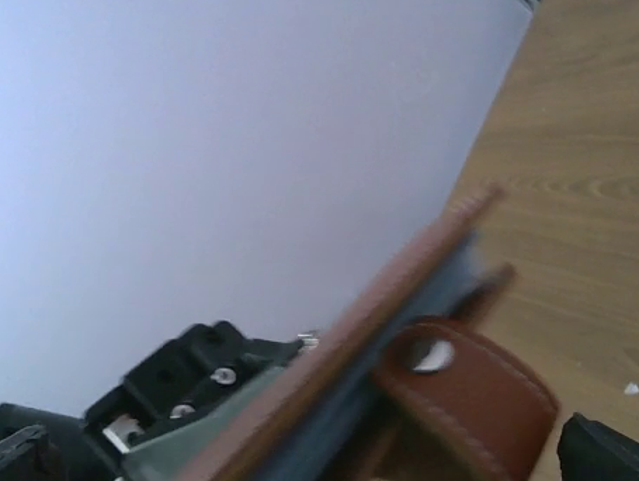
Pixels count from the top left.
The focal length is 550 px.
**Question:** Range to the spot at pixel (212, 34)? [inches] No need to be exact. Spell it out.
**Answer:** twenty-six inches

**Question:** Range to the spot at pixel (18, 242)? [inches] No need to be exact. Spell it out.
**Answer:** twenty-four inches

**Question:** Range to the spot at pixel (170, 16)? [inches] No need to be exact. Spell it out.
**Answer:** twenty-five inches

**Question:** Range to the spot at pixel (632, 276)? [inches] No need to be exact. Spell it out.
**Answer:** eighteen inches

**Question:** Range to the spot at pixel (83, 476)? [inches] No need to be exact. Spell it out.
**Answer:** nine inches

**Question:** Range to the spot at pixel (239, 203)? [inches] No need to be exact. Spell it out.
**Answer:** twenty-eight inches

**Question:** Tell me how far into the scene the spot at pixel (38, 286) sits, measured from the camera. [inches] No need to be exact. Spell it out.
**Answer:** twenty-five inches

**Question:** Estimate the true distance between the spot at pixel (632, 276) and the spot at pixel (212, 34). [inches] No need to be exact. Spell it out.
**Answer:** twenty-one inches

